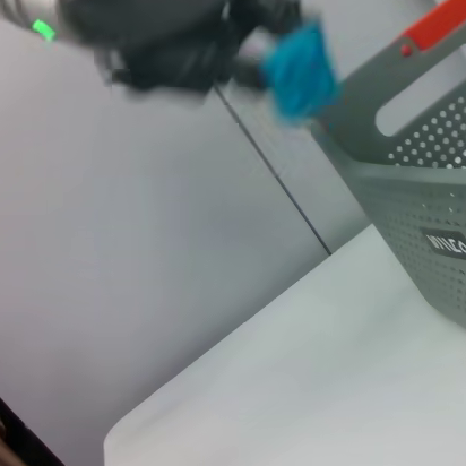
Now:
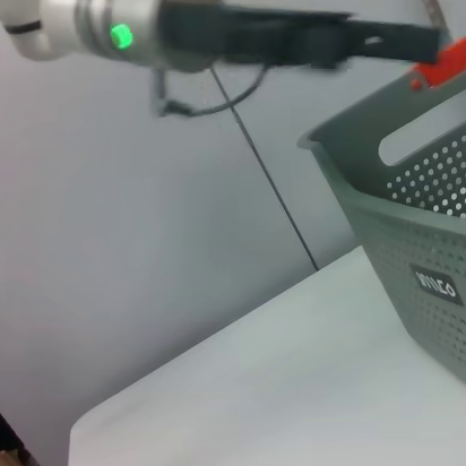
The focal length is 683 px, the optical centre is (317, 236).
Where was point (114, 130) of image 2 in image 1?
[111, 138]
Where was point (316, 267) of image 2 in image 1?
[328, 252]
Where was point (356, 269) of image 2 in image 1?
[369, 247]
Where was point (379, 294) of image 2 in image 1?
[394, 269]
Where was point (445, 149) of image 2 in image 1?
[442, 113]
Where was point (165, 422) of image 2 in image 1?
[196, 422]
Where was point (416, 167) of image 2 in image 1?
[416, 135]
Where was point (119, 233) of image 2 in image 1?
[128, 241]
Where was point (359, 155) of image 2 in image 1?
[356, 129]
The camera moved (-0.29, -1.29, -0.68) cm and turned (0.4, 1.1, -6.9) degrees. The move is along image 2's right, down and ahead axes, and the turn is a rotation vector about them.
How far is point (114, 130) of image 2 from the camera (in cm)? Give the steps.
Match in image 1: (111, 138)
Lens distortion: small
Corrected for the turn = (111, 138) rotated by (-0.4, -1.1, 6.9) degrees = (110, 117)
Disparity in y = 117 − 130 = -13 px
Pixels from centre = 117 − 236 = -119 px
Depth = (focal length × move down − pixels from centre × move ahead) / disparity = (683 × (-1.29) − (-119) × (-0.68)) / (-13) = (-881.07 − 80.92) / (-13) = -961.99 / (-13) = 74.0 cm
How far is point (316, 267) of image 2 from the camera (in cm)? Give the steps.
Match in image 1: (328, 252)
Lens distortion: small
Corrected for the turn = (328, 252) rotated by (-0.4, -1.1, 6.9) degrees = (313, 257)
Disparity in y = 257 − 267 = -10 px
Pixels from centre = 257 − 236 = 21 px
Depth = (focal length × move down − pixels from centre × move ahead) / disparity = (683 × (-1.29) − 21 × (-0.68)) / (-10) = (-881.07 − (-14.28)) / (-10) = -866.79 / (-10) = 86.7 cm
